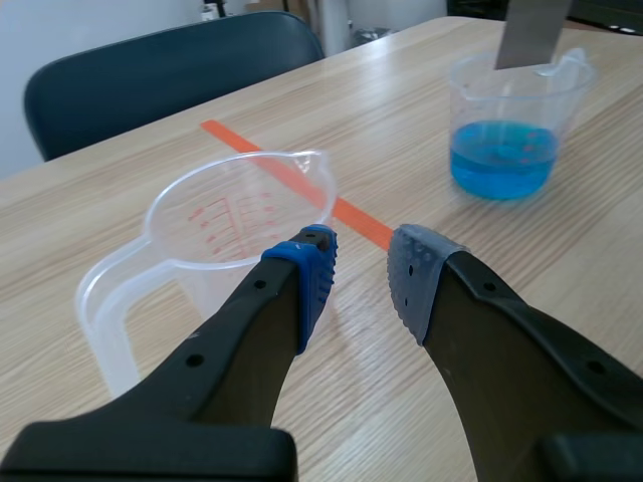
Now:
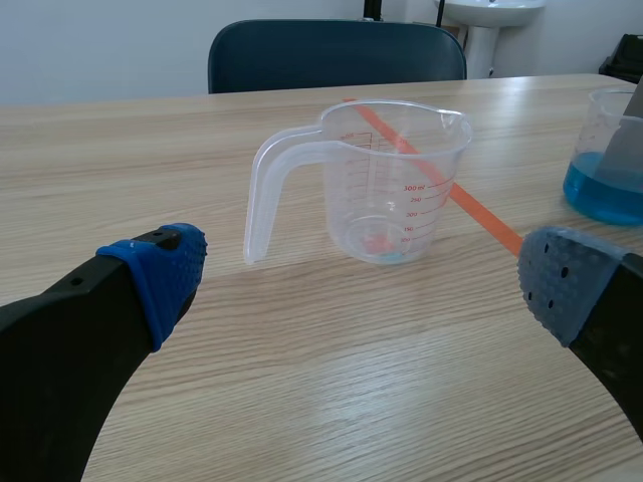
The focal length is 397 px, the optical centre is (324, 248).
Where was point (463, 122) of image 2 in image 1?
[321, 163]
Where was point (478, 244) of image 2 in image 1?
[386, 276]
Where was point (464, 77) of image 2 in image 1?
[322, 56]
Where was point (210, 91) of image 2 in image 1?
[45, 158]
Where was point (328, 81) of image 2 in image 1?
[179, 103]
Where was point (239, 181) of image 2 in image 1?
hidden
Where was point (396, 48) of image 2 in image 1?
[241, 45]
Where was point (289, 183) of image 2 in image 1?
hidden
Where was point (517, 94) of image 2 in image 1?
[380, 62]
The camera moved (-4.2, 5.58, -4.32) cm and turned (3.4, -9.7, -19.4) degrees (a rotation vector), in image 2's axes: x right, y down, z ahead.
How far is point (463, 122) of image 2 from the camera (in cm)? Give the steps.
Same point in image 1: (321, 163)
Lens distortion: small
Corrected for the turn = (321, 163) rotated by (-3.4, 9.7, 19.4) degrees = (412, 201)
Disparity in y = 201 - 122 = 79 px
Pixels from centre = 201 - 248 = -47 px
Depth = (focal length · move down - pixels from centre · move ahead) / disparity = (397 · 5.58 - (-47) · (-4.32)) / 79 = (2215.26 - 203.04) / 79 = 2012.22 / 79 = 25.5 cm
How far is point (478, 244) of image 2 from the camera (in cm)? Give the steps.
Same point in image 1: (386, 276)
Lens distortion: small
Corrected for the turn = (386, 276) rotated by (-3.4, 9.7, 19.4) degrees = (439, 333)
Disparity in y = 333 - 244 = 89 px
Pixels from centre = 333 - 248 = 85 px
Depth = (focal length · move down - pixels from centre · move ahead) / disparity = (397 · 5.58 - 85 · (-4.32)) / 89 = (2215.26 - (-367.2)) / 89 = 2582.46 / 89 = 29.0 cm
